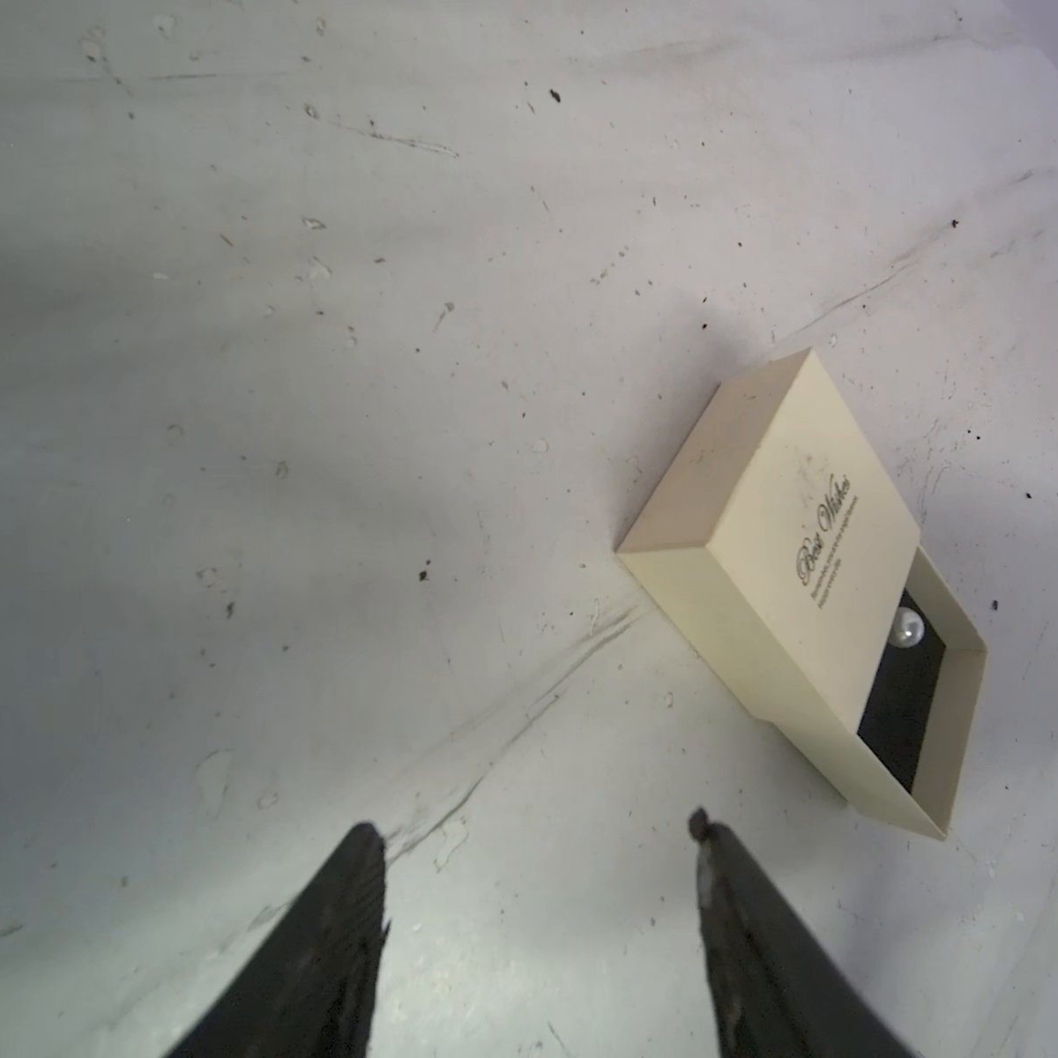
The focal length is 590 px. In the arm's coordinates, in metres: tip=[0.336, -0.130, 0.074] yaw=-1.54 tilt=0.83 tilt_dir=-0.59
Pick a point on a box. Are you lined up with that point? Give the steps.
Box: pixel (770, 545)
Going straight down, the gripper lands at: (423, 784)
Error right in the image: about 0.083 m
Error up in the image: about 0.055 m
Image right, in the arm's axes = (cos(yaw), sin(yaw)) = (cos(-1.54), sin(-1.54)) = (0.031, -1.000)
Image up, in the arm's axes = (-sin(yaw), cos(yaw)) = (1.000, 0.031)
Move = error right * image right + error up * image up = 0.083 * (0.031, -1.000) + 0.055 * (1.000, 0.031) = (0.058, -0.081) m
Goal = tip + move = (0.336, -0.130) + (0.058, -0.081) = (0.394, -0.211) m
Distance to move = sqrt(0.058^2 + (-0.081)^2) = 0.100 m
Lined up (within 0.02 m)? 0.100 >= 0.02, so no
